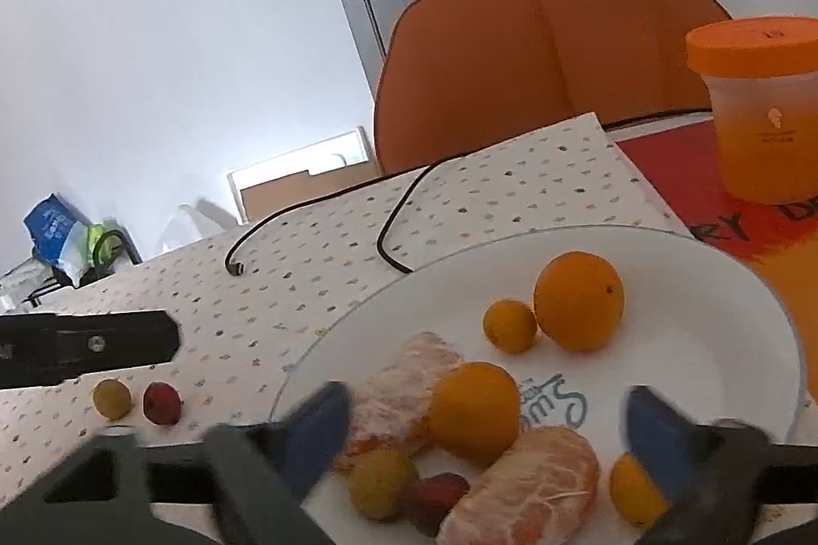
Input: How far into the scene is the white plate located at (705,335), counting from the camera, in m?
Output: Roughly 0.220 m.
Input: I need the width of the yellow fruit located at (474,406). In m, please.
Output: Roughly 0.032 m.
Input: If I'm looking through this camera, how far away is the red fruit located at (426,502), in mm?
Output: Roughly 180 mm.
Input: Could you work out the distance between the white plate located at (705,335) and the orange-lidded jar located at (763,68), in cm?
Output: Roughly 16.3 cm.
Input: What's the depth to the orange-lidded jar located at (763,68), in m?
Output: Roughly 0.286 m.
